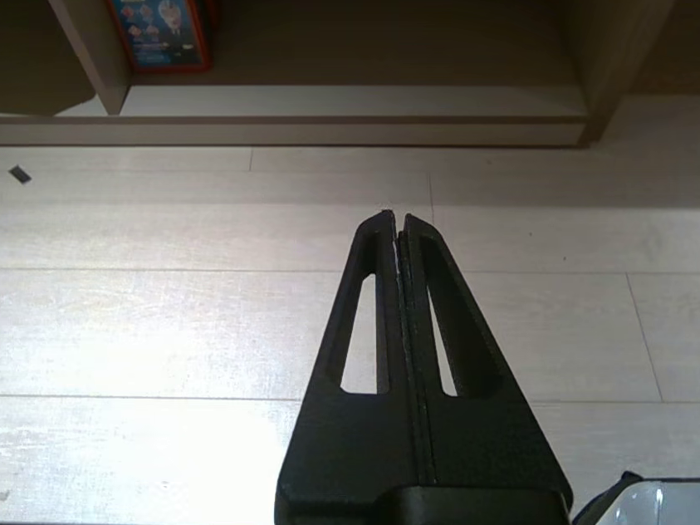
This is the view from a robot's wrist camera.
what depth is the point at 534,307 at
(A) 36.0 cm (B) 16.4 cm (C) 78.9 cm (D) 172.8 cm
C
Depth to the point at 550,242, please.
(A) 84.5 cm (B) 225.4 cm (C) 368.0 cm (D) 138.0 cm
A
What's the depth of the point at 168,183 in this frame?
(A) 43.5 cm (B) 90.8 cm
B
What's the depth of the point at 29,208 in this frame?
(A) 88.3 cm (B) 62.7 cm
A
Which is nearer to the camera, would you say: the point at 275,285 or the point at 287,51?
(A) the point at 287,51 (B) the point at 275,285
B
